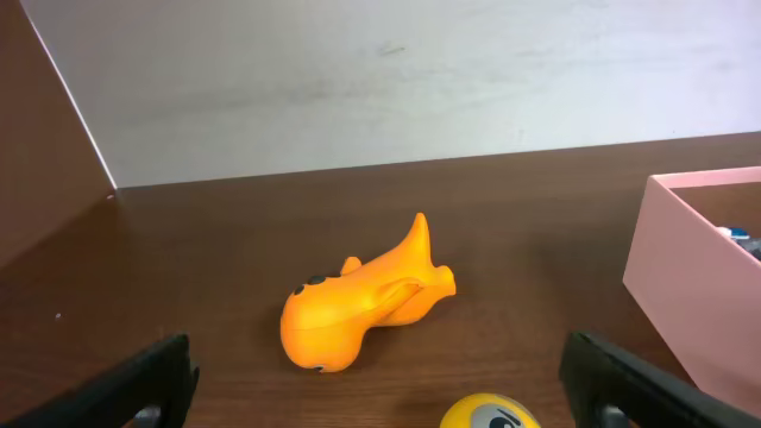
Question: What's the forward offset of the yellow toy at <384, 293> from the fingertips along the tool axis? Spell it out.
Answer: Sixteen centimetres

